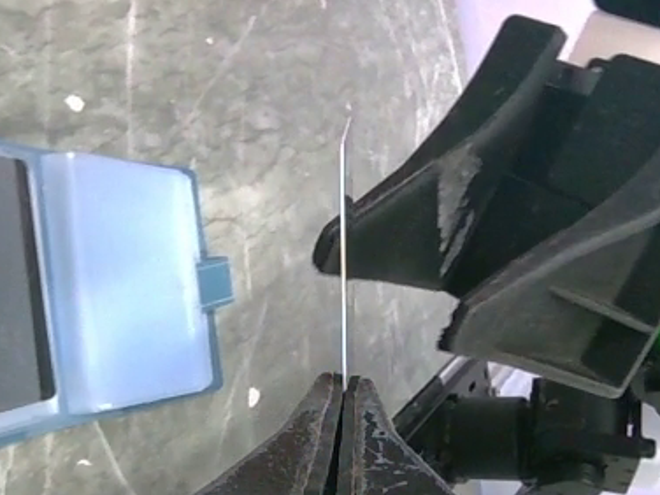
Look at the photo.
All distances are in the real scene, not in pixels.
[request] distance the point at <271, 150> and the point at <467, 427>
[reply] Approximately 0.248 metres.
[request] farther from camera: the point at <271, 150> or the point at <464, 113>?
[reply] The point at <271, 150>, I'd say.
[request] What's the camera depth reading for the point at <532, 283>?
[reply] The camera is 0.176 metres from the point at <532, 283>.
[request] Which object lies further away from the lens, the point at <467, 427> or the point at <13, 483>?
[reply] The point at <467, 427> sits farther back.
[request] Pick the farther one: the point at <567, 423> or the point at <511, 151>.
[reply] The point at <567, 423> is more distant.
[request] Measure the point at <464, 113> to the point at <13, 483>, straight line.
[reply] 0.200 metres or so.
